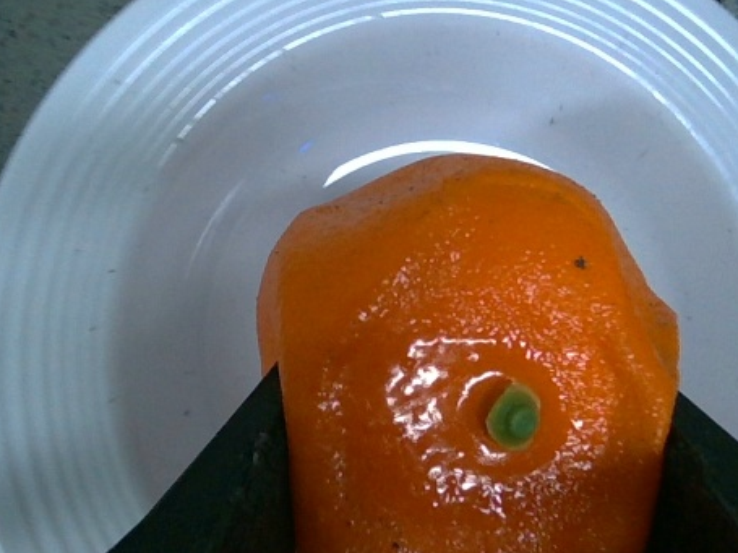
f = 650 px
[INFO] the plate near column 124, row 192 to the point at column 581, row 141 dist (meters): 0.12
[INFO] the point at column 304, row 485 or the plate near column 124, row 192 farther away: plate near column 124, row 192
[INFO] the point at column 602, row 437 depth estimate (meters): 0.08
[INFO] the point at column 393, row 51 depth beyond the point at column 304, row 427 (meters): 0.08
[INFO] Euclidean distance the point at column 304, row 427 to the point at column 393, row 51 (meters): 0.11
